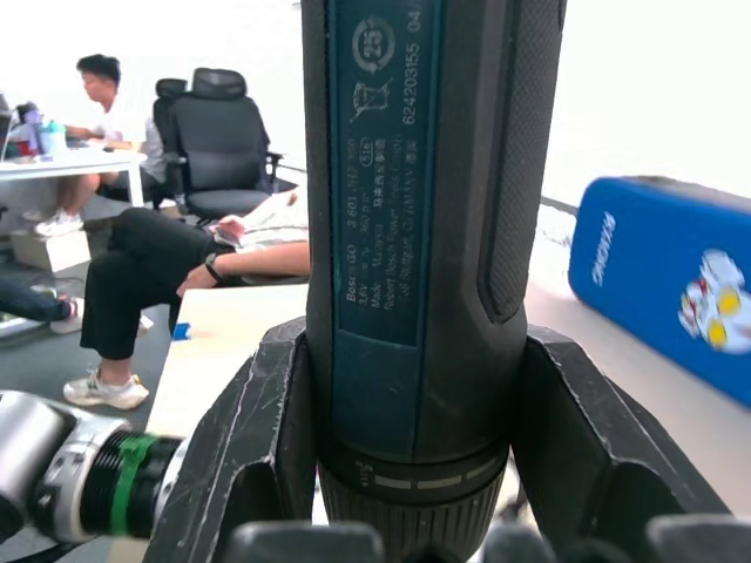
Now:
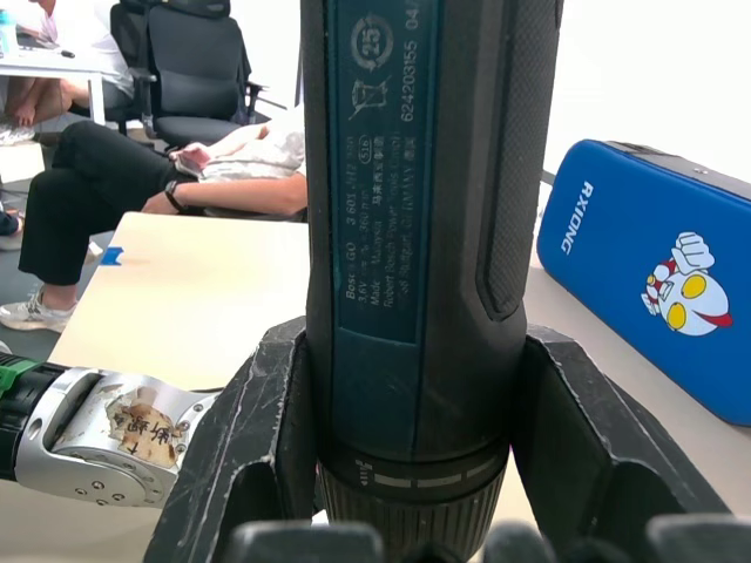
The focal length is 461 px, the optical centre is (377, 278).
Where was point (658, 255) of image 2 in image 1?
[687, 274]
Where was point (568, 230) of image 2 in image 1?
[597, 262]
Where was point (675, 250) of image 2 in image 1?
[702, 267]
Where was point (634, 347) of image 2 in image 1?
[680, 368]
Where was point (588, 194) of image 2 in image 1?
[610, 225]
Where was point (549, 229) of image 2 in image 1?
[579, 261]
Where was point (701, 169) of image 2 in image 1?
[717, 194]
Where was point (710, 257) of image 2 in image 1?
[738, 271]
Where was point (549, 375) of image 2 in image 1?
on the gripper
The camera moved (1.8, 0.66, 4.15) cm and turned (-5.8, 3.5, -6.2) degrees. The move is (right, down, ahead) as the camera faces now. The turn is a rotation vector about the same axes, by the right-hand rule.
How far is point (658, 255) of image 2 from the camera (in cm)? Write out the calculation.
In image 1: (687, 274)
Lens distortion: small
Without the rotation = (687, 274) rotated by (5.8, -3.5, 6.2) degrees = (650, 259)
Disparity in x = 650 - 658 = -8 px, too small to triangulate
Depth by eye: about 49.1 cm
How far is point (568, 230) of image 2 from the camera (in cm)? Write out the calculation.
In image 1: (597, 262)
Lens distortion: small
Without the rotation = (597, 262) rotated by (5.8, -3.5, 6.2) degrees = (568, 238)
Disparity in y = 238 - 230 = 8 px, too small to triangulate
Depth by eye: about 61.4 cm
